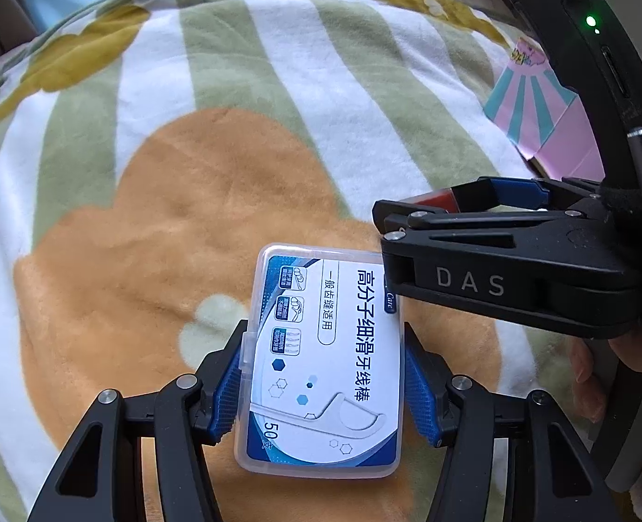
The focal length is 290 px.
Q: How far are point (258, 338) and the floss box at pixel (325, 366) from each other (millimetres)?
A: 26 millimeters
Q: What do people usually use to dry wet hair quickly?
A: A hair dryer
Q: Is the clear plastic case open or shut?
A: Shut
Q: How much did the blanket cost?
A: The photo doesn't show what the blanket cost.
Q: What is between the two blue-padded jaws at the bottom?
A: A box of floss picks
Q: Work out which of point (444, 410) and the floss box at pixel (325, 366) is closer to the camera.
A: Point (444, 410)
